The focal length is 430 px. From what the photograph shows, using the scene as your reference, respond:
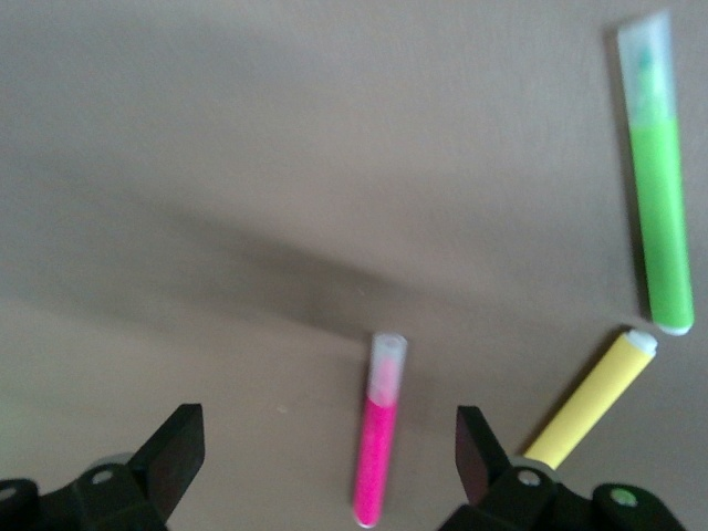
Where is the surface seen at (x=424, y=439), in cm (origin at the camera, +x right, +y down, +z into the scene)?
(3.8, 9.6, 24.1)

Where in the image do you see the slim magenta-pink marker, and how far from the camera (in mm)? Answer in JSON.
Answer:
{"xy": [378, 444], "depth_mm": 235}

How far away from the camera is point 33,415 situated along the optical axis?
0.257 m

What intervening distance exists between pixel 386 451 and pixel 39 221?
21.3 cm

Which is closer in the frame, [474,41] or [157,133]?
[474,41]

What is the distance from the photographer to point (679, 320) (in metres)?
0.188

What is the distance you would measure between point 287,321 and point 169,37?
132 mm

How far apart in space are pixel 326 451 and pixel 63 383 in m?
0.157

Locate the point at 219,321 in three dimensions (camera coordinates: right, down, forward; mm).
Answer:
(-70, 26, 219)

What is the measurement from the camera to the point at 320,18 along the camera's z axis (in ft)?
0.522

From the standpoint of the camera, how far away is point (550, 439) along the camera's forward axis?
0.740 feet

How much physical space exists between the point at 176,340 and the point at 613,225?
0.713 ft

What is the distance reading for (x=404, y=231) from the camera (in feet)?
0.628

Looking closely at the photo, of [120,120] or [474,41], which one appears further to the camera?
[120,120]

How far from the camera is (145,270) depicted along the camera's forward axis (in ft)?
0.688

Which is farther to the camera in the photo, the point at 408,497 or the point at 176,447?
the point at 408,497

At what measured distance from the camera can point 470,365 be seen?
0.218 meters

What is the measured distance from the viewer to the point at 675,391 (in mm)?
215
